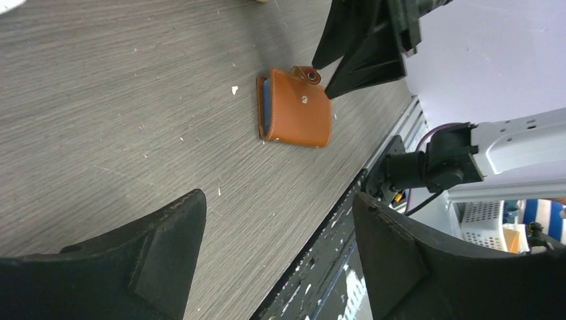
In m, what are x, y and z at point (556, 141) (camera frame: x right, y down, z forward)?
(0.325, -0.024, 0.340)

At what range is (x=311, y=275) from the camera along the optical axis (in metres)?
0.336

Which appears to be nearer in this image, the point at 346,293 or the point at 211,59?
the point at 211,59

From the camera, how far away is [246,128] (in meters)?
0.298

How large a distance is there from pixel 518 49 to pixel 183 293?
0.743m

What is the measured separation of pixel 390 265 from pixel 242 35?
0.291 metres

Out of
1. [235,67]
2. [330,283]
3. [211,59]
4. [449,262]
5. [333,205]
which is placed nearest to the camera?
[449,262]

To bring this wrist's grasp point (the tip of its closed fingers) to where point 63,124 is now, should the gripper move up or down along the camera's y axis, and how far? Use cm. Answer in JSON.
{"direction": "up", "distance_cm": 4.2}

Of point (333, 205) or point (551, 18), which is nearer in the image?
point (333, 205)

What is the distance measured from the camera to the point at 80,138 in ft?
0.625

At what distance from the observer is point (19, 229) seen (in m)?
0.163

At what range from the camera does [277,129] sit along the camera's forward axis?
0.304 metres

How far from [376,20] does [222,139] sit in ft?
0.554

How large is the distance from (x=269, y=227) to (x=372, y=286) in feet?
0.639

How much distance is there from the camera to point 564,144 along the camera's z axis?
1.106ft

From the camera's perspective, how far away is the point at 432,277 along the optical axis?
6.8 centimetres

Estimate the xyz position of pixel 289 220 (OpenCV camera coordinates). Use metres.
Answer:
(0.007, 0.066, 0.324)

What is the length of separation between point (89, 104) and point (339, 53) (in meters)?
0.250

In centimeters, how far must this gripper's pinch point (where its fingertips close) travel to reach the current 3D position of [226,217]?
12.9

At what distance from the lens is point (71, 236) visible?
0.590ft

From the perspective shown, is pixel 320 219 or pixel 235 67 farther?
pixel 320 219

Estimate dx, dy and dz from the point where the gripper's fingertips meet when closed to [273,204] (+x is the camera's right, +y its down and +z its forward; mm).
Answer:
(-7, 28, 161)

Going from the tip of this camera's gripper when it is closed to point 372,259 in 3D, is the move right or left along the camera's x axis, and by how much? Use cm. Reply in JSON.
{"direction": "right", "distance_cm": 3.8}

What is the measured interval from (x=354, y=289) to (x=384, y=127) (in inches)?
12.01

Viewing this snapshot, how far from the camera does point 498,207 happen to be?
29.92 inches

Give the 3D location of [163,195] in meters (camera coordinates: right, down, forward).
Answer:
(-0.094, 0.026, 0.225)

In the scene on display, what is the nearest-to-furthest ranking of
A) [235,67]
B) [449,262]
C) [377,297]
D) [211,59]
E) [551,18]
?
[449,262] → [377,297] → [211,59] → [235,67] → [551,18]
